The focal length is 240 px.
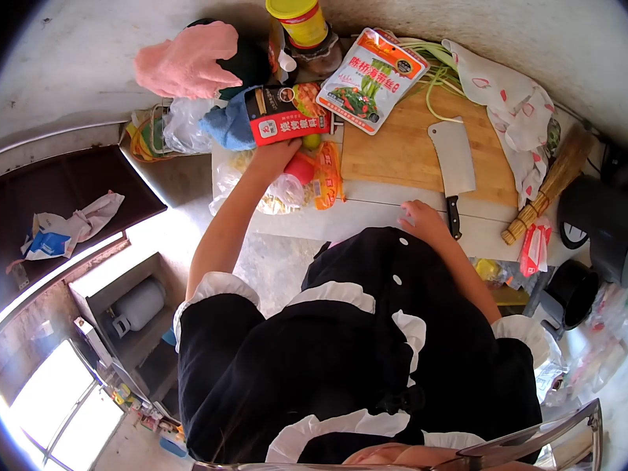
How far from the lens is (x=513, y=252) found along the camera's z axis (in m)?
0.53

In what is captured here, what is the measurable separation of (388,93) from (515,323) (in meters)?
0.48

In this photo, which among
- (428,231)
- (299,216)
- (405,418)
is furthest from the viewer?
(299,216)

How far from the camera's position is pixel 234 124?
1.555 feet

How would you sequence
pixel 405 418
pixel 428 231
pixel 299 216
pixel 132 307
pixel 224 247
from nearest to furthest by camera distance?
pixel 405 418 < pixel 224 247 < pixel 428 231 < pixel 299 216 < pixel 132 307

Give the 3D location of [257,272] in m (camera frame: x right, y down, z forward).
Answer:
(-0.411, 0.267, 1.700)

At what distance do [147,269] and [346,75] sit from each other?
7.140 ft

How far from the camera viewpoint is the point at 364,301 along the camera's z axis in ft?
0.82

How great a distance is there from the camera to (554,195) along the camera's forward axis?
0.40m

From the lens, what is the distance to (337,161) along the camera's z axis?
51.9 centimetres

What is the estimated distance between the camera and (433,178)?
1.614 ft

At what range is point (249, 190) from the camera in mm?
402

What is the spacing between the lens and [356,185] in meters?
0.54

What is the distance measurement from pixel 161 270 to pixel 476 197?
237.3 centimetres

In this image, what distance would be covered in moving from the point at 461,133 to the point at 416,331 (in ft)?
1.55

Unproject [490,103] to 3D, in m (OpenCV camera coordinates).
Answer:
(0.379, -0.296, 0.362)

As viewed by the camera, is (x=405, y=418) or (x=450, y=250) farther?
(x=450, y=250)

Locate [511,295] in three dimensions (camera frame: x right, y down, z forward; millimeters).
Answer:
(1207, 372, 1078)

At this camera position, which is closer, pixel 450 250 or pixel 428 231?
pixel 450 250

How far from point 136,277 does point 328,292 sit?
212.4 centimetres

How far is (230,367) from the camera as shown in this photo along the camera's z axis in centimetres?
18.5

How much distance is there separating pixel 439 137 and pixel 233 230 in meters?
0.46

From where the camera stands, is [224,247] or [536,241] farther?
[536,241]
